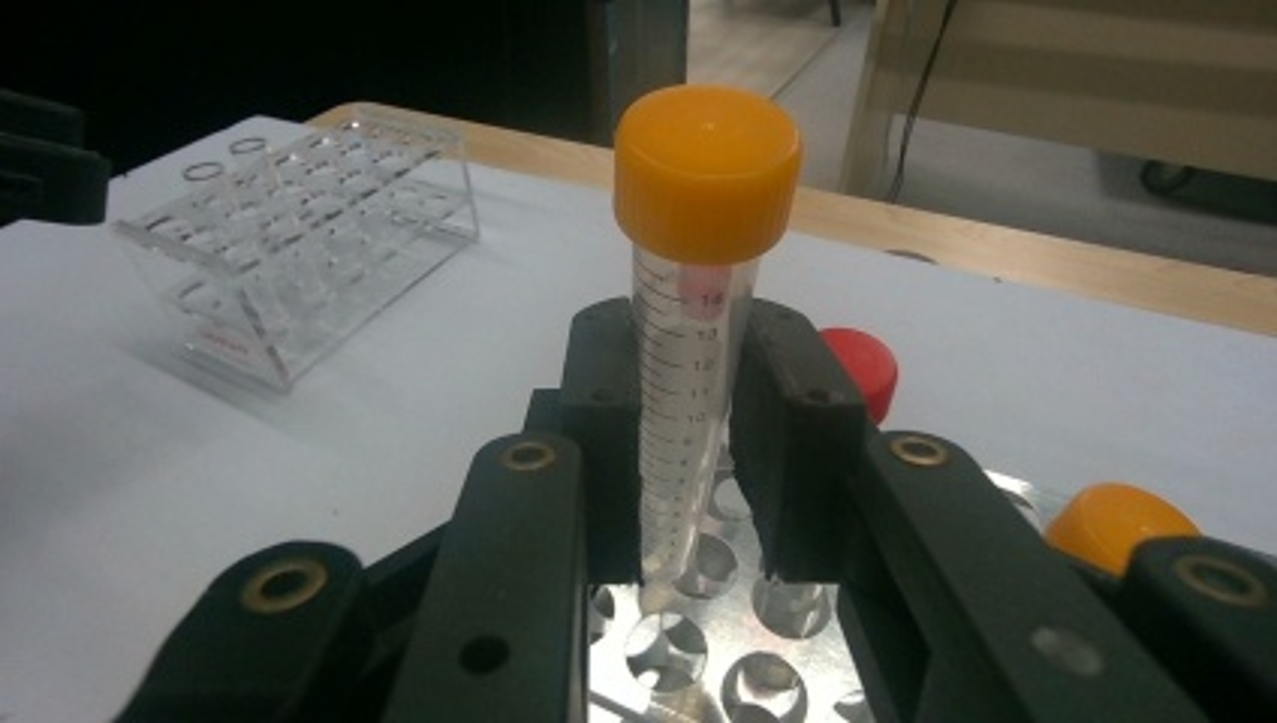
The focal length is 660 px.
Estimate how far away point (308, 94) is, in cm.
111.2
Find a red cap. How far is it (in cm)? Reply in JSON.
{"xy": [865, 359], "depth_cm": 13.0}
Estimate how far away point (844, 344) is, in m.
0.13
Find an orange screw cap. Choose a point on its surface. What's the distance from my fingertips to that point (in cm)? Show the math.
Where the fingertips would meet: pixel (689, 399), depth ≈ 11.2 cm
Orange screw cap: pixel (706, 137), depth ≈ 6.2 cm
Forward = object depth − fingertip depth = 6.2 − 11.2 = -5.0 cm
Right of the fingertips ≈ -0.2 cm
Down from the fingertips ≈ -2.8 cm
Straight-line distance = √(forward² + right² + down²) = √((-5.0)² + (-0.2)² + (-2.8)²) = 5.7 cm
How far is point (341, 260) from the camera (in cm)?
32.8
